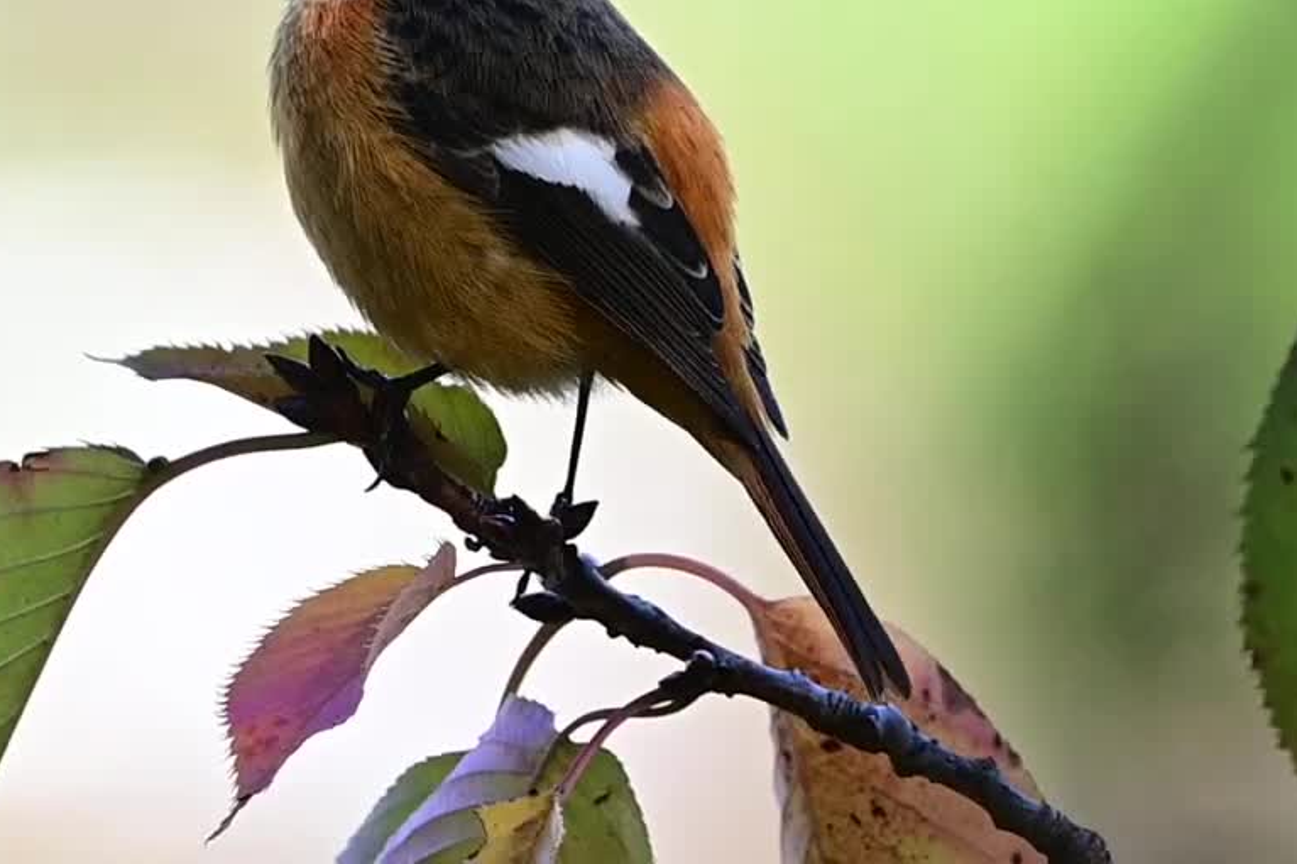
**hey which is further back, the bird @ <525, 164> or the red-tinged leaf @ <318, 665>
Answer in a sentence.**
For the bird @ <525, 164> versus the red-tinged leaf @ <318, 665>, the deeper object is the bird.

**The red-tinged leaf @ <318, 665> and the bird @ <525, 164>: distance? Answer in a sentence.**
Taking depth into account, the red-tinged leaf @ <318, 665> and the bird @ <525, 164> are 10 centimeters apart.

